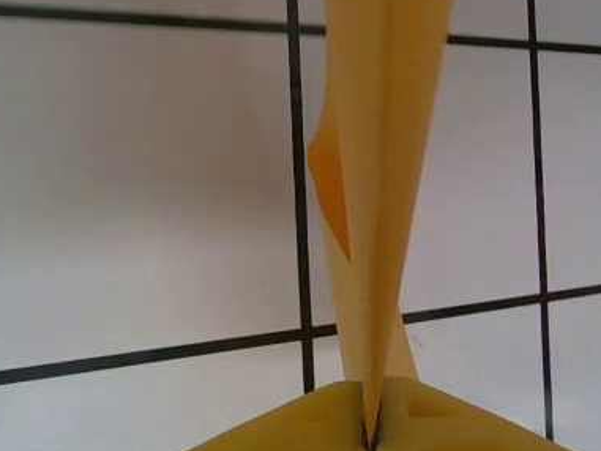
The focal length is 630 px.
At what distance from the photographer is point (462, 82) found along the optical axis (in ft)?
0.74

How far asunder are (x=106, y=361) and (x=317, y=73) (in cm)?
11.0

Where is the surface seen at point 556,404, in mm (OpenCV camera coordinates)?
(103, 72, 246)

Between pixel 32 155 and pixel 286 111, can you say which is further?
pixel 286 111

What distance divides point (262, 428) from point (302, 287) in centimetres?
13.0

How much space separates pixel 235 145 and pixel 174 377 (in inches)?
2.87

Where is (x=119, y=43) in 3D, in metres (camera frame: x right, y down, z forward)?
(-0.053, -0.053, 0.184)

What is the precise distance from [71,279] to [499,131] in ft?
0.51

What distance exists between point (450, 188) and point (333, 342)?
70 millimetres

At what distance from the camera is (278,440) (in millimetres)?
74

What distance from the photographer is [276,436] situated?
7.5cm

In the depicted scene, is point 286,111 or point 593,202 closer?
point 286,111

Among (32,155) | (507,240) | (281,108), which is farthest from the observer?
(507,240)

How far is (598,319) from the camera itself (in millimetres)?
252

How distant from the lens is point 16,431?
18.1 cm

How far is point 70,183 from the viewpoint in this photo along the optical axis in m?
0.18

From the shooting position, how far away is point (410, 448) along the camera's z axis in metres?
0.07

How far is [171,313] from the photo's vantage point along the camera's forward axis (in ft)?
0.63

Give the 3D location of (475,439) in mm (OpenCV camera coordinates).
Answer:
(20, 24, 71)

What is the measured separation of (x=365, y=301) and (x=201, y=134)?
0.424 feet

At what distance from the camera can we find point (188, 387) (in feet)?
0.64

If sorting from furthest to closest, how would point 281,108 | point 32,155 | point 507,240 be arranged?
point 507,240 > point 281,108 > point 32,155

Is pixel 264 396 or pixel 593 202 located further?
pixel 593 202
